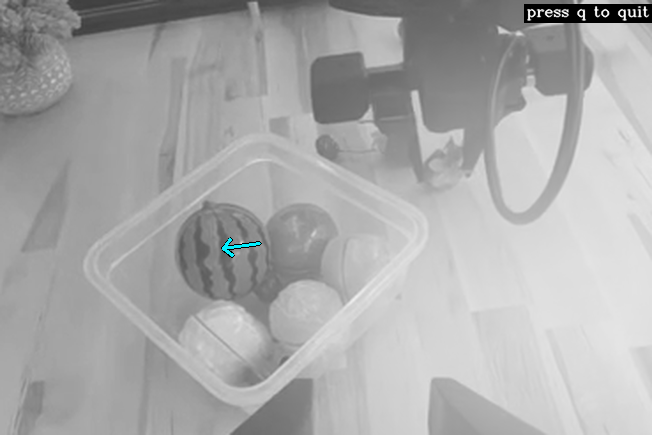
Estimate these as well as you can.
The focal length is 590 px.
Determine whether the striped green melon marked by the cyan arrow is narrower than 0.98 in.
No.
